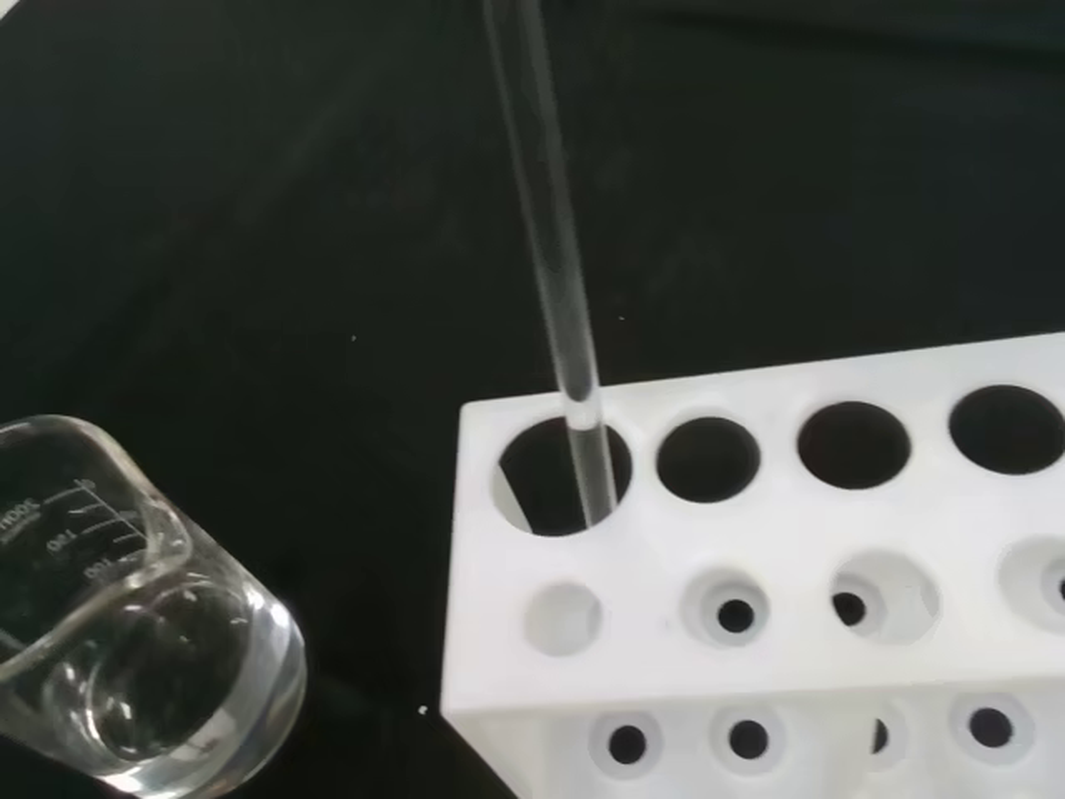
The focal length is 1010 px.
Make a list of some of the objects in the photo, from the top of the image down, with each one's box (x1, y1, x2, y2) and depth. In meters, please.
- clear glass rod: [484, 0, 617, 526], 0.151 m
- clear glass beaker: [0, 416, 306, 799], 0.263 m

